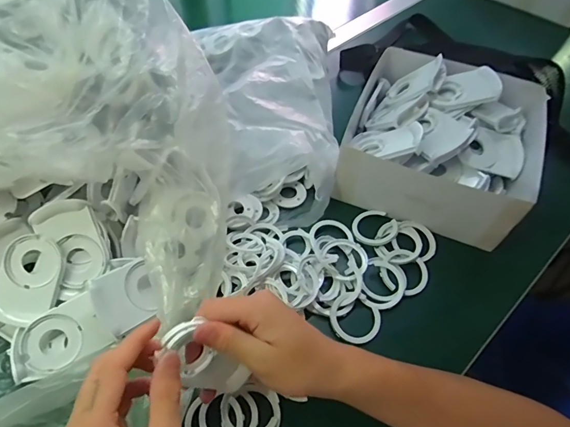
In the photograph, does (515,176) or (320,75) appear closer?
(515,176)

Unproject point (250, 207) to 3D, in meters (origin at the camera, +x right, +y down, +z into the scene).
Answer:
(-0.041, -0.007, 0.464)

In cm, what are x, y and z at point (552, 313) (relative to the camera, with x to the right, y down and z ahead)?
(74.9, 28.0, 113.4)

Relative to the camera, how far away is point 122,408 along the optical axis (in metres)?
0.288

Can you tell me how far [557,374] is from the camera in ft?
3.897

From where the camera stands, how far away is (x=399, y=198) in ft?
1.494

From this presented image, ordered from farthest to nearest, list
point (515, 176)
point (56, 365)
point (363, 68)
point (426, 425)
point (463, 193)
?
point (363, 68) → point (515, 176) → point (463, 193) → point (56, 365) → point (426, 425)

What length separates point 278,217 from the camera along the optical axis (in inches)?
18.98

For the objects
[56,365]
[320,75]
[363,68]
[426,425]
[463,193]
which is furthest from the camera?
[363,68]

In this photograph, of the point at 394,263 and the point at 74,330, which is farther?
the point at 394,263

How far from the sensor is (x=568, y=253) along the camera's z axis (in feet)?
2.160

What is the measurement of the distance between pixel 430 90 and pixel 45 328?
485 millimetres

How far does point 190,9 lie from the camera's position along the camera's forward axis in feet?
7.638

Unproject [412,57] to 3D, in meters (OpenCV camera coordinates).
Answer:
(0.169, -0.208, 0.536)

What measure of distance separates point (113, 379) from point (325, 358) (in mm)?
147

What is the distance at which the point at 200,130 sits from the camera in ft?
1.392

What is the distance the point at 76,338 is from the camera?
0.370 m

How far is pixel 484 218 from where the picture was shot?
0.428 meters

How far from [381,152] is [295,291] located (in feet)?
0.592

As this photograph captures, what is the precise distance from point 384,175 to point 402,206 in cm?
5.3

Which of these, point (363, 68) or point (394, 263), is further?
point (363, 68)

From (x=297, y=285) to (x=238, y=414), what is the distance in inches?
5.16

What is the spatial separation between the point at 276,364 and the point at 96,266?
0.215 m
